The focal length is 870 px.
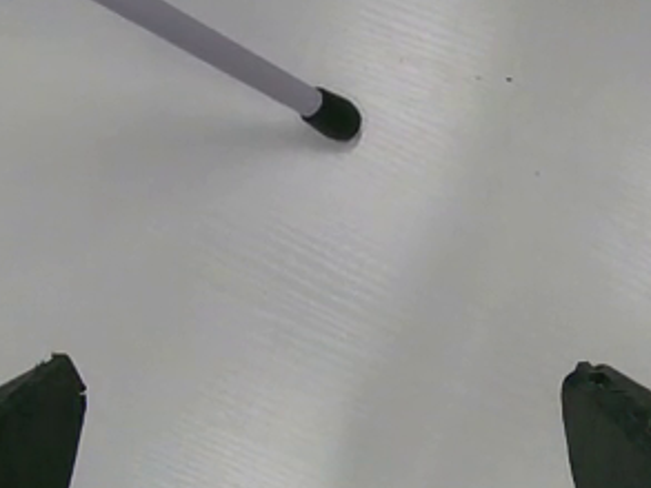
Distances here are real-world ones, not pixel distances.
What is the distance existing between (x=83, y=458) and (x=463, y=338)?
0.600 ft

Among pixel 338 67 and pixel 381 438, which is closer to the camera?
pixel 381 438

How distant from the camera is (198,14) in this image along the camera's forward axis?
0.435 m

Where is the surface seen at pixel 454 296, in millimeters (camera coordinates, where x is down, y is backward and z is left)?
(24, -401, -60)

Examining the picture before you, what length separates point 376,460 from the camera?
0.390 meters

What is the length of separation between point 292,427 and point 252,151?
5.17 inches

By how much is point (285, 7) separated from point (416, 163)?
3.99 inches

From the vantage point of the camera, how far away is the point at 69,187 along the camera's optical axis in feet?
1.389

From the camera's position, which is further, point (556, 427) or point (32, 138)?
point (32, 138)

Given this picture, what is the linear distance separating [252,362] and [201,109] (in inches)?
4.91

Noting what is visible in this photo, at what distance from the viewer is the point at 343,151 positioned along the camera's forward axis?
0.417 m

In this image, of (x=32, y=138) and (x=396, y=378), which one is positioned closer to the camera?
(x=396, y=378)

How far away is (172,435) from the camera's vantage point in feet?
1.307

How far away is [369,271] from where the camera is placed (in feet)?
1.330

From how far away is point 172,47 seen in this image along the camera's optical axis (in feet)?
1.419

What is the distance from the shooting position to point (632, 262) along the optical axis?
15.67 inches

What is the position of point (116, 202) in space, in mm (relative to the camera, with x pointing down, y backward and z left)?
(-19, -420, 99)

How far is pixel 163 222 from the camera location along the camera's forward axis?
417mm

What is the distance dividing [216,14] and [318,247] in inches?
5.02

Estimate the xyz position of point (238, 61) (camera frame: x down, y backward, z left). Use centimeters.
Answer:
(-7.5, -36.4, 3.5)

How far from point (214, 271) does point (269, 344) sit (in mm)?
43
